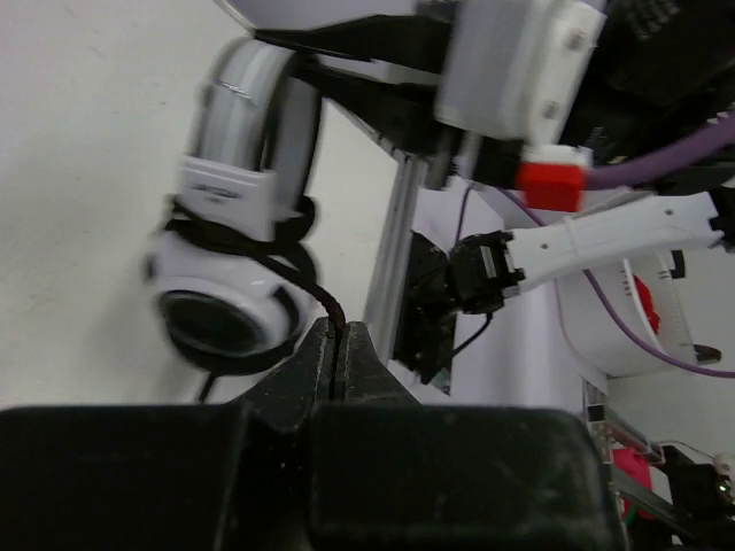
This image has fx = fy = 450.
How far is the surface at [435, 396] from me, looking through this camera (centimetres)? Roughly 57.3 centimetres.
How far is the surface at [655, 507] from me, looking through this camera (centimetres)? Roughly 81.0 centimetres.
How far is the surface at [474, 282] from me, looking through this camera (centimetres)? Roughly 51.8 centimetres.
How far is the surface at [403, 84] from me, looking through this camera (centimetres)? Roughly 19.6 centimetres.
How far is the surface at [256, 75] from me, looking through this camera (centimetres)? Roughly 21.2 centimetres.
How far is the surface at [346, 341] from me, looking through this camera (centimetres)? Roughly 11.9 centimetres.
